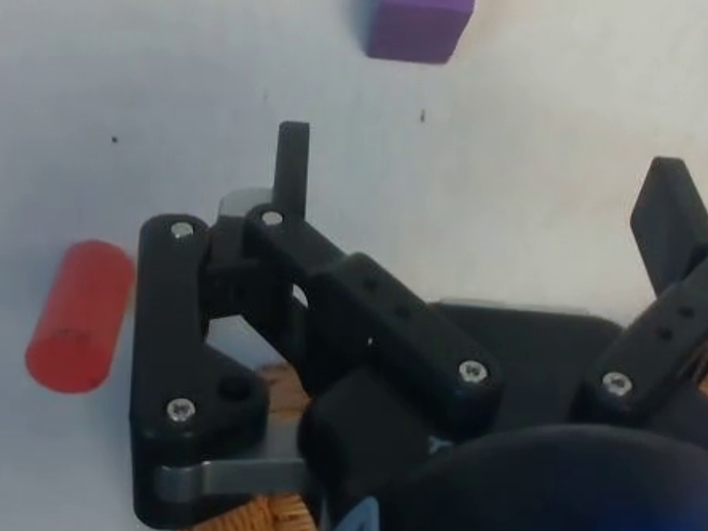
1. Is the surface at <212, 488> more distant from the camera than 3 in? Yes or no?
Yes.
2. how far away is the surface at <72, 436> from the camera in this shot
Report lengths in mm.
440 mm, roughly.
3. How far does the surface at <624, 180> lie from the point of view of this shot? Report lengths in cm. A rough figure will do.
Roughly 37 cm.
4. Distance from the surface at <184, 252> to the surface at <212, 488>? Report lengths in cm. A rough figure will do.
I'd say 5 cm.
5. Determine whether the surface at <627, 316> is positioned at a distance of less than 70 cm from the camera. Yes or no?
Yes.
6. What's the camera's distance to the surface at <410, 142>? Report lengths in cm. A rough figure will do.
The surface at <410, 142> sits about 36 cm away.
